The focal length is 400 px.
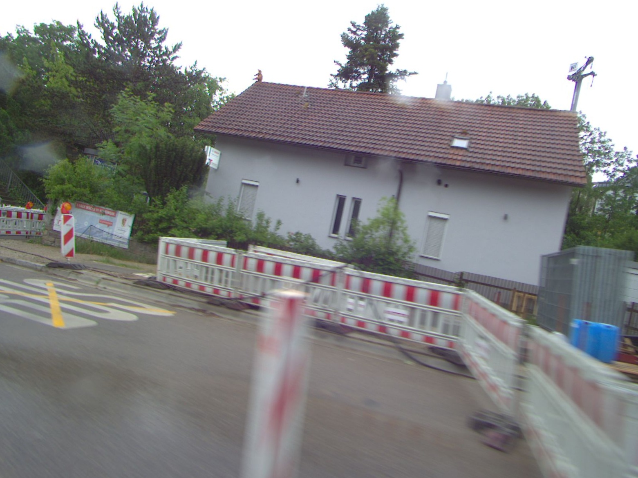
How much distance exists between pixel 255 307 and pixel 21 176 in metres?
19.9

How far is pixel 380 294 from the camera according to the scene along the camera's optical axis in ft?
22.3

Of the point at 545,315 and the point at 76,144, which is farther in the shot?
the point at 76,144

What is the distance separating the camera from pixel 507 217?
12680 mm

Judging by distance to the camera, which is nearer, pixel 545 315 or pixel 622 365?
pixel 622 365

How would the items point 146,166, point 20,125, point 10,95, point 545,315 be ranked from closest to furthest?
point 545,315
point 146,166
point 20,125
point 10,95

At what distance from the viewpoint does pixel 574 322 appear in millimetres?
7448

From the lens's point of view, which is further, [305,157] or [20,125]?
[20,125]

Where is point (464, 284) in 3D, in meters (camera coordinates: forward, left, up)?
(11.82, -4.36, -1.32)

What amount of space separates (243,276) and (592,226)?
40661mm

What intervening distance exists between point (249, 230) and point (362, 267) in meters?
3.93

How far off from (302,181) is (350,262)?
412 cm

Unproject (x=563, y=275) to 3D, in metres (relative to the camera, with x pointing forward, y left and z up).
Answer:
(8.74, -5.48, -0.78)

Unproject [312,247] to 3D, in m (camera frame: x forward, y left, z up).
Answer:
(12.93, 0.20, -0.27)

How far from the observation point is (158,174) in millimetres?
14222

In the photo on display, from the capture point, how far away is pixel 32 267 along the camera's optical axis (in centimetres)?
1029

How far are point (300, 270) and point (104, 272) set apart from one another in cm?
596

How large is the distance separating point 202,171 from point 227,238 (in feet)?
10.5

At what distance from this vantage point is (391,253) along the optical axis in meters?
12.4

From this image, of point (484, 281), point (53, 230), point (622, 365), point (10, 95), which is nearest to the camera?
point (622, 365)

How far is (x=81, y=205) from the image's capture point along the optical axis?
49.2 ft

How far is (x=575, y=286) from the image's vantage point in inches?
310

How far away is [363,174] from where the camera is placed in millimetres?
14466
